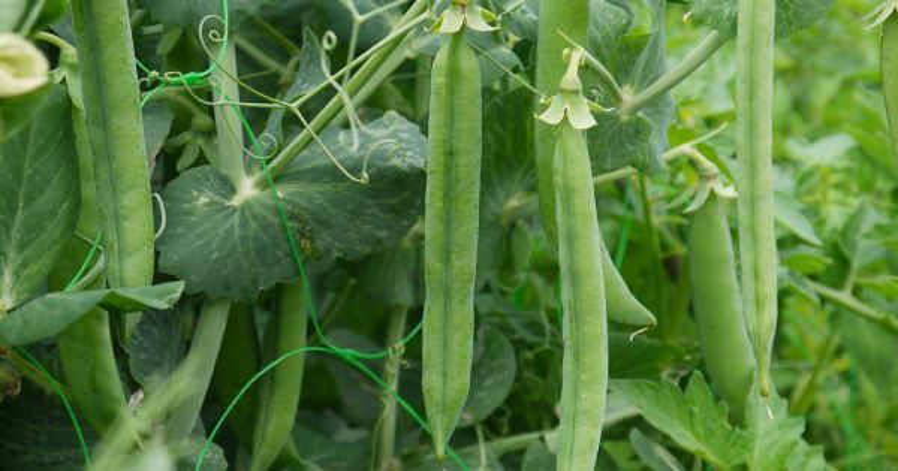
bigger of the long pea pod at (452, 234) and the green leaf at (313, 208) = The long pea pod
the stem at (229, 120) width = 0.5 cm
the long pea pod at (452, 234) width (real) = 1.0 cm
